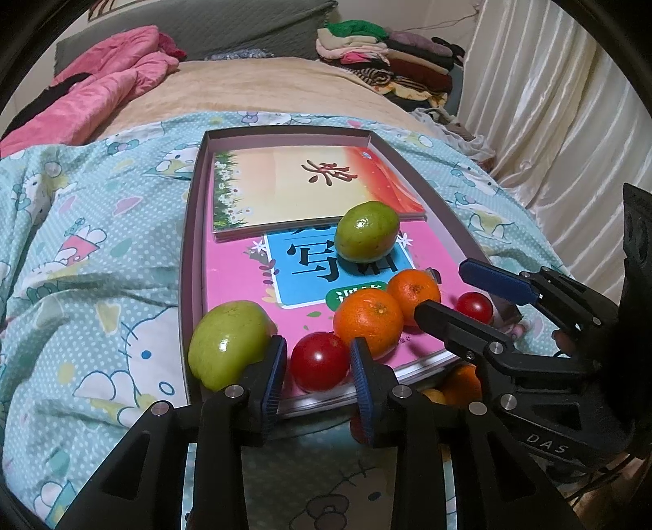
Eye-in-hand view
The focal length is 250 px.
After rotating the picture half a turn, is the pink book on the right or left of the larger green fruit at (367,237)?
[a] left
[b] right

b

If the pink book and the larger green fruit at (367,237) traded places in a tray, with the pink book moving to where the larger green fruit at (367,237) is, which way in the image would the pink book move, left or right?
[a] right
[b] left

a

